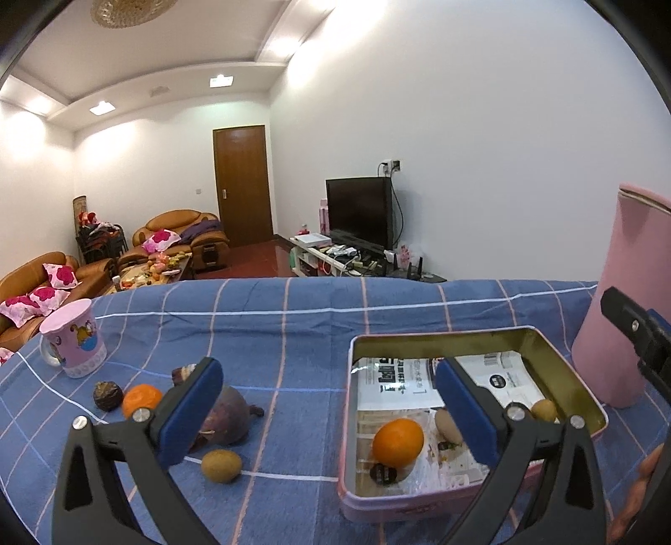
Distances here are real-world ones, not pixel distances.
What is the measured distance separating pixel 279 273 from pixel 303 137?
5.394ft

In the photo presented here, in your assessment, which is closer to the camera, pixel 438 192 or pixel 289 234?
pixel 438 192

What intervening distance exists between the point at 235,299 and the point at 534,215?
43.50 inches

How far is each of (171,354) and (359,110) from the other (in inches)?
79.75

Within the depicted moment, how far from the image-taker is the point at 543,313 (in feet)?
0.780

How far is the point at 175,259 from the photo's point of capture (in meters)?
1.908

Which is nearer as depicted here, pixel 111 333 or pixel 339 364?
pixel 339 364

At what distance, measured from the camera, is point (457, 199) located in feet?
3.688

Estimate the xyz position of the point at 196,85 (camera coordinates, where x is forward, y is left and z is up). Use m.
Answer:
(2.627, 1.996, 3.077)

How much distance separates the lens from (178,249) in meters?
2.730

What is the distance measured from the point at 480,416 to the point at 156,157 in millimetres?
4638

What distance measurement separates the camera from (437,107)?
1032 millimetres

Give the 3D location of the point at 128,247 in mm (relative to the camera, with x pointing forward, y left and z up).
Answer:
(3270, 3293, 639)

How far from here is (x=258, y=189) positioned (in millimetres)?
4089

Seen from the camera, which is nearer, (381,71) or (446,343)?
(446,343)

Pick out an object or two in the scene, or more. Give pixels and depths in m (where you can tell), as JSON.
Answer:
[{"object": "kiwi", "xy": [221, 466], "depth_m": 0.130}, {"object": "tin", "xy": [432, 505]}]

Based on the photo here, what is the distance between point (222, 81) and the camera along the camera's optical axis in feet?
9.075

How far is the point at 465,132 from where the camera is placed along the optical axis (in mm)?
948
